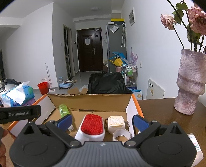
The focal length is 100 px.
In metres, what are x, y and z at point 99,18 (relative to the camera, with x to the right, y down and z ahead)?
(-0.159, -3.318, 3.350)

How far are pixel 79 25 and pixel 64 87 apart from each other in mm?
3103

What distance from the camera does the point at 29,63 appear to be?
2126mm

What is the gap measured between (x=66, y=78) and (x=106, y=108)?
10.087 ft

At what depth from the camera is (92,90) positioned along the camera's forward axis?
1.238 m

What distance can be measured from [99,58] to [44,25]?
2.870 metres

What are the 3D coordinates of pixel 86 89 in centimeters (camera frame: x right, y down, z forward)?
(-32.9, -6.5, 181.7)

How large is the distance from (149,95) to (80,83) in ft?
7.310

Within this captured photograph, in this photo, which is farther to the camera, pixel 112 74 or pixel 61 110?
pixel 112 74

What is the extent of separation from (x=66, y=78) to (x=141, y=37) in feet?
8.570

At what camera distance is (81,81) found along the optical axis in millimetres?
3112

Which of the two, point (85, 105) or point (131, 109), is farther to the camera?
point (85, 105)

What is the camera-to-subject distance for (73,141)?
0.058 metres

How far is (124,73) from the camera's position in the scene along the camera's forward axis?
5.832 ft

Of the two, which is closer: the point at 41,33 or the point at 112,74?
the point at 112,74

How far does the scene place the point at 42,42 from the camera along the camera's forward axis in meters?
1.931

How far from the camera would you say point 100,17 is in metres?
3.222

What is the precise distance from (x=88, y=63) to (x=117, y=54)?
2.339 meters

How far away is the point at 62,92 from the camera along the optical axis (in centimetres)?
232.2

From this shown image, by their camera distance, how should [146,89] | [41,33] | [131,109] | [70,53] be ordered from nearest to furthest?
1. [131,109]
2. [146,89]
3. [41,33]
4. [70,53]

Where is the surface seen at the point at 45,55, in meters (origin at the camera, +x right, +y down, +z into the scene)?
(-1.541, -1.003, 2.094)

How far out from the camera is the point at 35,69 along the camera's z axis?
222.4 centimetres

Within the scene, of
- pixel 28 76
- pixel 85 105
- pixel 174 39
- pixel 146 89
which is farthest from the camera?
pixel 28 76
